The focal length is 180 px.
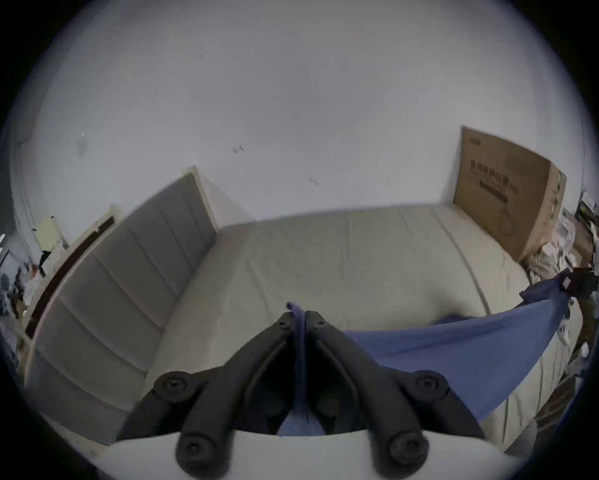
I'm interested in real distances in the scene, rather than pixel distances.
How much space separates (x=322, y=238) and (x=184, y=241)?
22.97 inches

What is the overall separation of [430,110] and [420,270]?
810 mm

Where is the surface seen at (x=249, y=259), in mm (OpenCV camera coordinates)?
(-201, 76, 692)

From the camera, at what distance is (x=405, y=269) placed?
0.53 m

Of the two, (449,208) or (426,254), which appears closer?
(426,254)

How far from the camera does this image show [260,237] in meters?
0.81

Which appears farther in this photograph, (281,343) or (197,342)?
(197,342)

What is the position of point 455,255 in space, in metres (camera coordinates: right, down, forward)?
(0.612, 0.056, 0.520)

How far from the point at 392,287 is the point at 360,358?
0.50 m

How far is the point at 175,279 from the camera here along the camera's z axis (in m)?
0.56

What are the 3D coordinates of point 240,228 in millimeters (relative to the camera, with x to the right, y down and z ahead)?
(-319, -64, 915)

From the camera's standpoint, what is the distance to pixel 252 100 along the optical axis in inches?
23.69

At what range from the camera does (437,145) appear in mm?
680

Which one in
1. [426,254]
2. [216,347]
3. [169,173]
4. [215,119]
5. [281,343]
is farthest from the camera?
[169,173]

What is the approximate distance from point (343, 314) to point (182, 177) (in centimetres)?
85.7

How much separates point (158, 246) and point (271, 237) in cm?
47.6

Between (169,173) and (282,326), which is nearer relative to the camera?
(282,326)

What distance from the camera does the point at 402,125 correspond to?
64.8 centimetres

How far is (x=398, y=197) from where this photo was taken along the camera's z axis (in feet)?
2.86

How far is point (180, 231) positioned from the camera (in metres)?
0.63

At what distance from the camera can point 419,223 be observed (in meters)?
0.72

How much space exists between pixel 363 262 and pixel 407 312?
231 mm

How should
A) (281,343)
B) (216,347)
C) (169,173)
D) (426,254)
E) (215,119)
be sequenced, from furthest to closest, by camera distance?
(169,173), (215,119), (426,254), (216,347), (281,343)
